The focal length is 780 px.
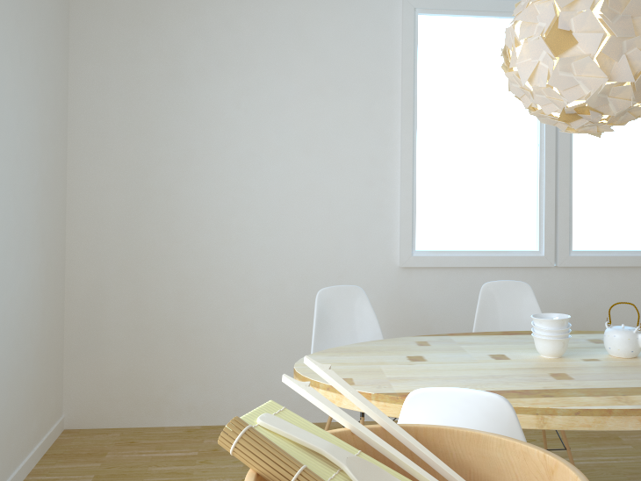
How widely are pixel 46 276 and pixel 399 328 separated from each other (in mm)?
1960

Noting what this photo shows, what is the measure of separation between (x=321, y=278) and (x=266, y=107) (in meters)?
1.04

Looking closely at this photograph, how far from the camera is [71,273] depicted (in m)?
4.44

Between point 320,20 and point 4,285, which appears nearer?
point 4,285

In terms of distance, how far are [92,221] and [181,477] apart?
1496 mm

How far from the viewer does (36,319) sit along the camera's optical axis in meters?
3.92

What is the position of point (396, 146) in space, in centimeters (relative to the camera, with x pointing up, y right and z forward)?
(55, 44, 451)

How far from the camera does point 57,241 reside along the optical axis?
4255 millimetres

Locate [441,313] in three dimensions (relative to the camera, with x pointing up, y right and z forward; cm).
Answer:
(-43, 71, 461)

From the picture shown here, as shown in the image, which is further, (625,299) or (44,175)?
(625,299)

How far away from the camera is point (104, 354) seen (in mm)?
4492

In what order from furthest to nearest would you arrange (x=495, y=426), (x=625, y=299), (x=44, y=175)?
(x=625, y=299)
(x=44, y=175)
(x=495, y=426)

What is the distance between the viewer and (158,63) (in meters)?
4.38

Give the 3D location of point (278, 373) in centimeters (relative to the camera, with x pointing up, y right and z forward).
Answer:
(-76, -24, 457)

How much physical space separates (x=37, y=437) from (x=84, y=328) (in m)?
0.66

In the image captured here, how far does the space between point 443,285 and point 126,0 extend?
2.45 m

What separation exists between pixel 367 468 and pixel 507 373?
1945mm

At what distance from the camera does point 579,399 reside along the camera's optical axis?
2.45 meters

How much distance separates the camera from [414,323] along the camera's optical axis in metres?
4.60

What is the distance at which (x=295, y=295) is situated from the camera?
4.54 m

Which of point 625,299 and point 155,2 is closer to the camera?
point 155,2

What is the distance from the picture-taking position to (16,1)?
342 cm

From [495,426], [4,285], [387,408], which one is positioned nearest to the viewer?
[495,426]
